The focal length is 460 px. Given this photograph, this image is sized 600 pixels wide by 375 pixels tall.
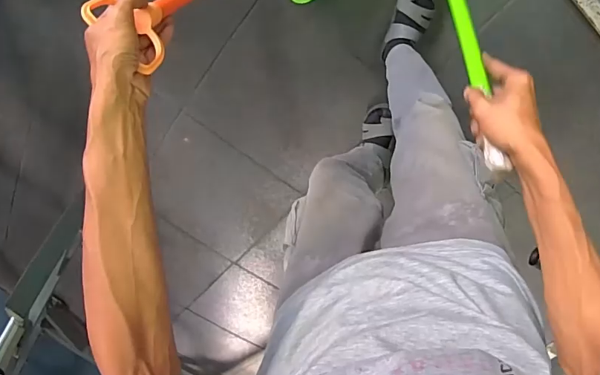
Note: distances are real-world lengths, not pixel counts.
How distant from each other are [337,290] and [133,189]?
0.238m

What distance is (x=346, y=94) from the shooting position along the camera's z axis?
130.6 centimetres

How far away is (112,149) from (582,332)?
0.456 meters

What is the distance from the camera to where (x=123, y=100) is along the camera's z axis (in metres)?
0.373

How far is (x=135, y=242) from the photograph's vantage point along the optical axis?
14.45 inches

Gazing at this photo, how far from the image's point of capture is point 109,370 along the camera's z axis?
33.5 cm

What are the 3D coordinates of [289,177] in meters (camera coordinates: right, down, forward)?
(-0.034, -0.034, 1.513)

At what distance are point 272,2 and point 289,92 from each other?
28.4 cm

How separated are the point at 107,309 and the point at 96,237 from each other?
0.193 feet

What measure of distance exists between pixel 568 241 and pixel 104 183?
419 mm

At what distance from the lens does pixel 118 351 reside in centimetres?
33.8

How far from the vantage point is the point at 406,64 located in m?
1.027

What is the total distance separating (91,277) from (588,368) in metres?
0.454

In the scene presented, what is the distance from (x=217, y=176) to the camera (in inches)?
61.28

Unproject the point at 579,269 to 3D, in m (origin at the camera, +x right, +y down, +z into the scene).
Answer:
(0.258, 0.085, 0.371)

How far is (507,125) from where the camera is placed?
16.56 inches

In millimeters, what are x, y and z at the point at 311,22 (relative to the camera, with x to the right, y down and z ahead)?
(26, -438, 1170)

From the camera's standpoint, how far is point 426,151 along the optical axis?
72.6 cm
